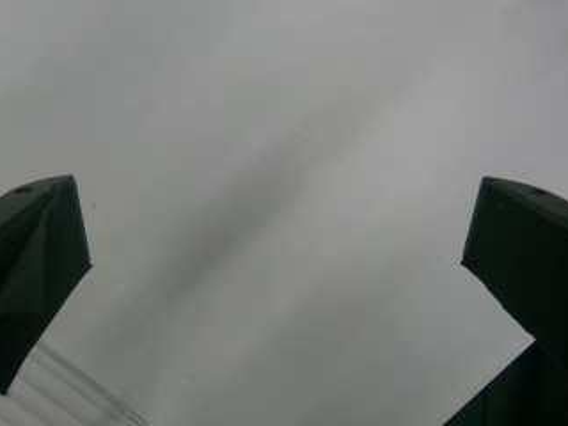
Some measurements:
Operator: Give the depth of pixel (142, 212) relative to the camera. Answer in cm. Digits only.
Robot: 16.4
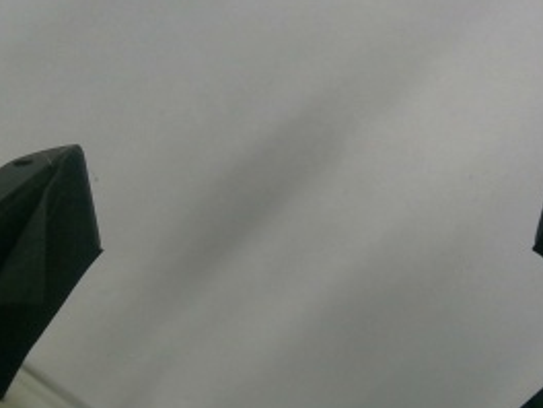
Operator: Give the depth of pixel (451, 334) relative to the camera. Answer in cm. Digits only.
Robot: 19.4
